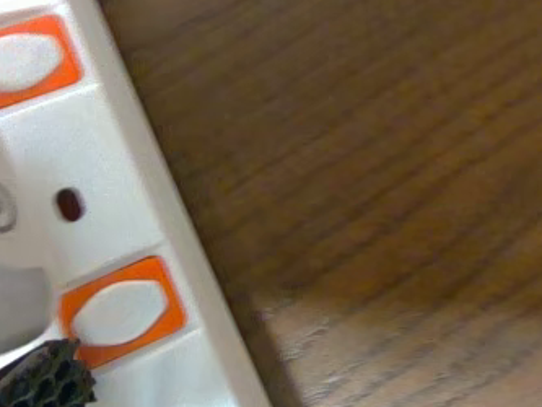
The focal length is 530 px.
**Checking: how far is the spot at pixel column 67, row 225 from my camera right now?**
Around 10.7cm

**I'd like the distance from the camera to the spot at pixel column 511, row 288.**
Around 11.4cm

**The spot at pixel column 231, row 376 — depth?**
Around 11.1cm

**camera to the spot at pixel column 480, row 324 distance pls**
Around 11.5cm

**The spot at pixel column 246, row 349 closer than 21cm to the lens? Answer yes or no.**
Yes

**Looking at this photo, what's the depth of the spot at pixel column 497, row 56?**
Around 11.3cm

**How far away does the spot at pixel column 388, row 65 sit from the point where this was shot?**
Around 11.8cm

